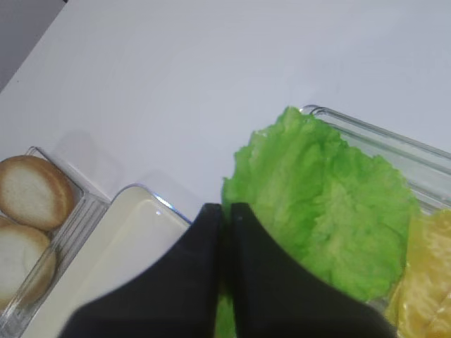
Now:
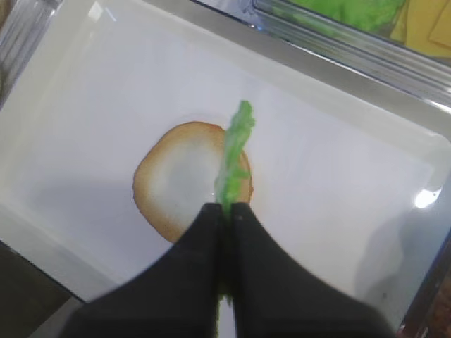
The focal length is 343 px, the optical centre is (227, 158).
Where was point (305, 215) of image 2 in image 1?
out of view
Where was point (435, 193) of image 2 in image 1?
out of view
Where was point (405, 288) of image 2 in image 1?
out of view
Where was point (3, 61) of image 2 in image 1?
[61, 249]
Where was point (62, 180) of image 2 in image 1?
out of view
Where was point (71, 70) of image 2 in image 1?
[106, 268]
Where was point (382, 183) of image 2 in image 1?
out of view
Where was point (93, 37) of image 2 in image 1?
[127, 240]
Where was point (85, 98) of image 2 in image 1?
hidden
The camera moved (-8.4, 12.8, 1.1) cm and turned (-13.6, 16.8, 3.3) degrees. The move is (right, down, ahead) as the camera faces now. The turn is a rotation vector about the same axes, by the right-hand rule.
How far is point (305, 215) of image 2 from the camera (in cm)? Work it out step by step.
In image 1: out of view, so can't triangulate
Estimated depth ≈ 27.2 cm
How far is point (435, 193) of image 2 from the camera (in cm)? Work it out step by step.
In image 1: out of view, so can't triangulate
Estimated depth ≈ 25.7 cm
